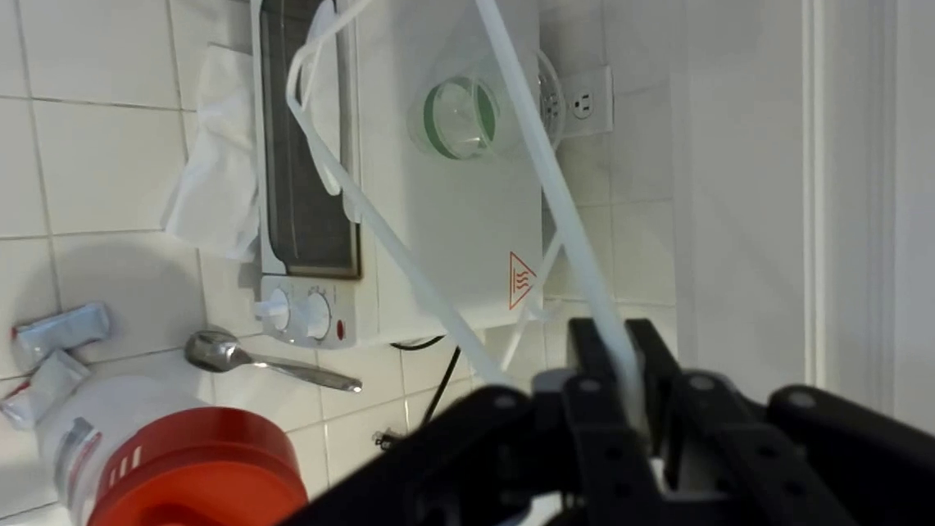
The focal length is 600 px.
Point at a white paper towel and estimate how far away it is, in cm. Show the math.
Pixel: (211, 215)
Endpoints: (206, 251), (251, 57)
Size in the image = sqrt((251 - 206)**2 + (251 - 57)**2) = 199 px
Physical size ~ 19.6 cm
Distance from the camera = focal length * physical size / size in the image = 600 * 19.6 / 199 = 59.1 cm
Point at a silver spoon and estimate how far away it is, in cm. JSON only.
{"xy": [215, 353], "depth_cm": 56.9}
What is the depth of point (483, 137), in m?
0.499
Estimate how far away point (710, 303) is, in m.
0.261
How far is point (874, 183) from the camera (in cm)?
21.3
